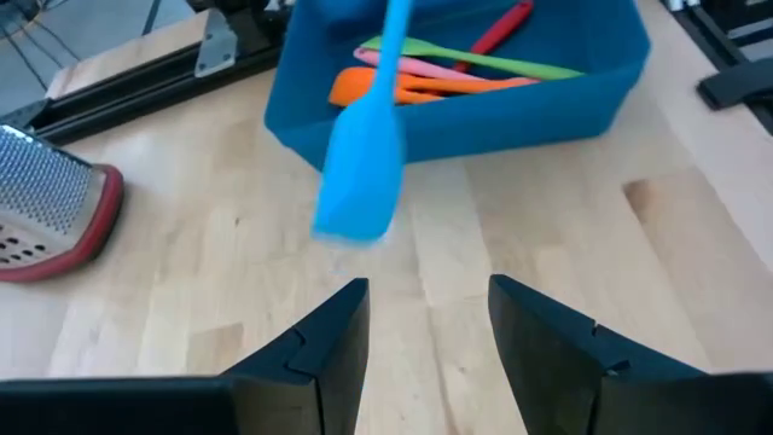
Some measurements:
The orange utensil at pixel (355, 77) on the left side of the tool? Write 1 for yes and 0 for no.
1
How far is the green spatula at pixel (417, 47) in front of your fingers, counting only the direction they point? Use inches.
11.4 in
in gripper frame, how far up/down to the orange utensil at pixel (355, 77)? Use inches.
2.2 in up
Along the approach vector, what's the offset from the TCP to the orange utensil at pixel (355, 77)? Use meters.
0.262 m
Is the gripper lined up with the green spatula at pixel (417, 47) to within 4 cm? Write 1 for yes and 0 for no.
0
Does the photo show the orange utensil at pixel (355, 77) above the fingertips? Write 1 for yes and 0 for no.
1
